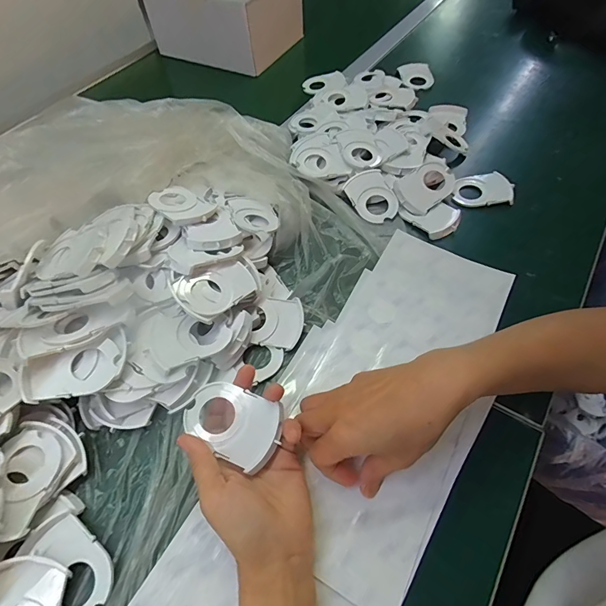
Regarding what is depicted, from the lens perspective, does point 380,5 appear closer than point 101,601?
No

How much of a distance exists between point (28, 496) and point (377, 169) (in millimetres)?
505

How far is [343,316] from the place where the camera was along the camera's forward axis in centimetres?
40.9

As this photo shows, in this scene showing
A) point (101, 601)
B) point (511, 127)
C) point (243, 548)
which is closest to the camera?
point (243, 548)

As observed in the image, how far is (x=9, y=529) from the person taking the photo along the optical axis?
292 mm

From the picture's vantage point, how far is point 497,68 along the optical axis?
0.663 metres

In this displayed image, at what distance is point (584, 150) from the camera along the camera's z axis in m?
0.646

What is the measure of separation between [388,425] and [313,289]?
0.652ft

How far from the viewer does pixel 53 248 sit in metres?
0.406

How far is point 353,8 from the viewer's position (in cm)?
103.3

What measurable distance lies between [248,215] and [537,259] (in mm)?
349

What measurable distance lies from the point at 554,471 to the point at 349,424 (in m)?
0.502

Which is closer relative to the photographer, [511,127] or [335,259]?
[335,259]

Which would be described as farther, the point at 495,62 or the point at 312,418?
the point at 495,62

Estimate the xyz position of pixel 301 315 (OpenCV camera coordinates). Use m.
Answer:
(-0.002, 0.014, 0.410)

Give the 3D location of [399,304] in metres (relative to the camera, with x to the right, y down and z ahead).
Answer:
(0.104, 0.002, 0.409)

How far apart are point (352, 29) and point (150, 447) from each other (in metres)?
1.200

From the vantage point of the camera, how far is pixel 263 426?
1.011 feet

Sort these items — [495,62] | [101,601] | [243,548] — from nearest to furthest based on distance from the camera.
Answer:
1. [243,548]
2. [101,601]
3. [495,62]

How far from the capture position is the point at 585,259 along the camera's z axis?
1.487 feet

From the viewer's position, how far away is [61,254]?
0.395 meters

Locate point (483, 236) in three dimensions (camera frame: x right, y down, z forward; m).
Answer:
(0.226, -0.083, 0.476)

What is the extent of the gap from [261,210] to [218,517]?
0.327 m
